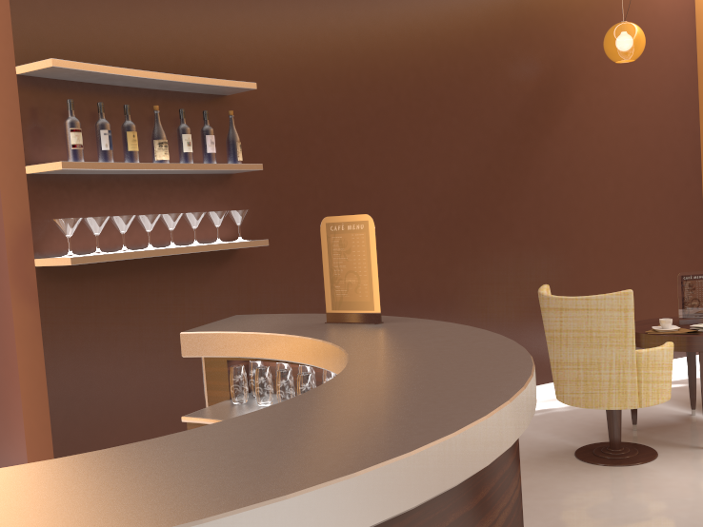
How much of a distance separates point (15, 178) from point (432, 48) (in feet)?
10.1

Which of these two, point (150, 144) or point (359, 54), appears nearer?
point (150, 144)

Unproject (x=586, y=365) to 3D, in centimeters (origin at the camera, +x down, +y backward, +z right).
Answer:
(57, -460, 130)

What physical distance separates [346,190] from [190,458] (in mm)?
4062

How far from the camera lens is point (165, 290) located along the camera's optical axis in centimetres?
454

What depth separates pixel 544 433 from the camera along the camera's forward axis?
18.0 ft

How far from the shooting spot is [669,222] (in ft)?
23.1

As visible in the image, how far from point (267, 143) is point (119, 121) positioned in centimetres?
99

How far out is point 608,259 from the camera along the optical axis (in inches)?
267

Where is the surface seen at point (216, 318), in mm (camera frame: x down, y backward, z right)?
(309, -4806, -757)

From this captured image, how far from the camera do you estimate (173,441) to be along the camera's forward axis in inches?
65.0

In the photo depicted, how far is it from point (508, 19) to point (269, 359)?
13.4 ft

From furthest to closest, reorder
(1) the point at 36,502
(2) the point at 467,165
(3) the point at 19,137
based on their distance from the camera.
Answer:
(2) the point at 467,165 > (3) the point at 19,137 > (1) the point at 36,502

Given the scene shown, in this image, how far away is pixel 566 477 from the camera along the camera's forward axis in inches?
180

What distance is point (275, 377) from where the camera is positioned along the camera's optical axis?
3265mm

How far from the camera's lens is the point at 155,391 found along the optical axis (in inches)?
176

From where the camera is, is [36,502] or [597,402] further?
[597,402]

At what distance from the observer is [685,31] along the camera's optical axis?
7049 millimetres

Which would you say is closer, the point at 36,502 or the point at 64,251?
the point at 36,502

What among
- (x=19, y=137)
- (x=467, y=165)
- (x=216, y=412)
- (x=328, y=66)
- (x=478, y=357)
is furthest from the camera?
(x=467, y=165)

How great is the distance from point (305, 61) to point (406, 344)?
10.1 ft

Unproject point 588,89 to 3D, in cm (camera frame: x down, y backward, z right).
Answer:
(-138, -664, 188)

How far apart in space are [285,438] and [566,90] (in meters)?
5.52
